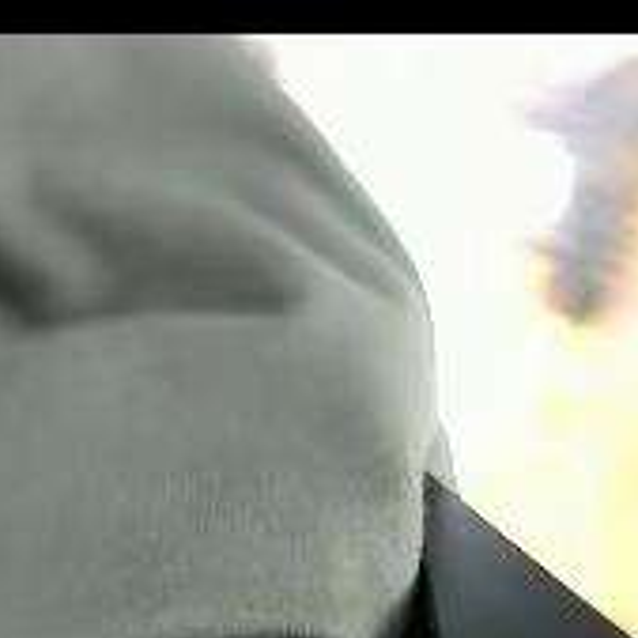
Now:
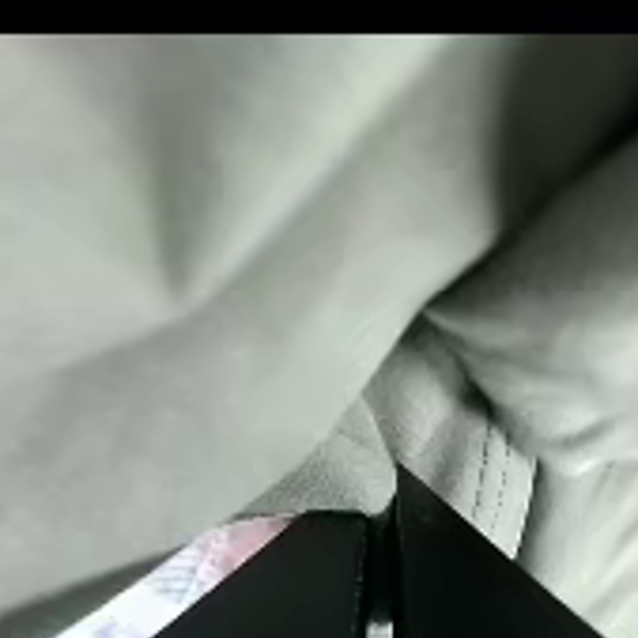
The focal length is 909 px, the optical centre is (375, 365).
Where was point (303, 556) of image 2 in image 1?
on the gripper
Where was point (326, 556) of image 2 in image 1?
on the gripper
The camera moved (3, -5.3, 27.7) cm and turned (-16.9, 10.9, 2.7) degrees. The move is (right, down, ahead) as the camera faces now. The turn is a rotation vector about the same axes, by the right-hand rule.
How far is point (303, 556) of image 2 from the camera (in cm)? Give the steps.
Same point in image 1: it moves with the camera, so can't triangulate
Estimated depth ≈ 12.3 cm
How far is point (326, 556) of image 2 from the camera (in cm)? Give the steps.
Same point in image 1: it moves with the camera, so can't triangulate
Estimated depth ≈ 12.3 cm
